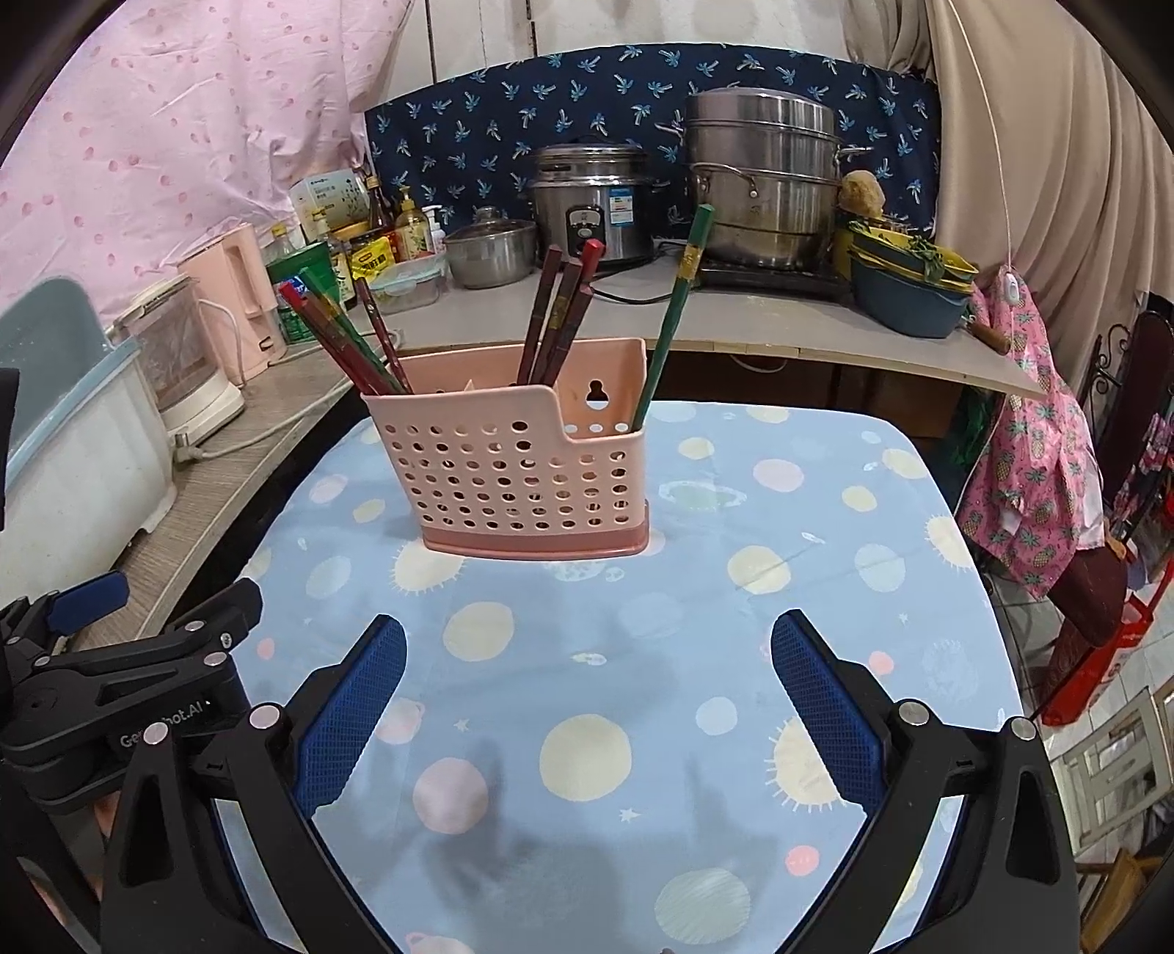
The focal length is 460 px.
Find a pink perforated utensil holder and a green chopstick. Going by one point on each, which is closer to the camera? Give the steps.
Pink perforated utensil holder: pixel (532, 472), depth ≈ 29.0 cm
Green chopstick: pixel (703, 220), depth ≈ 17.3 cm
Depths: 17.3 < 29.0
Answer: green chopstick
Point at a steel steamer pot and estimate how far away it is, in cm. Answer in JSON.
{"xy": [764, 150], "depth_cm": 50.8}
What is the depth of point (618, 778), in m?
0.214
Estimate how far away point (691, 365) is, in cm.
63.3
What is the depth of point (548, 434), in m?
0.269
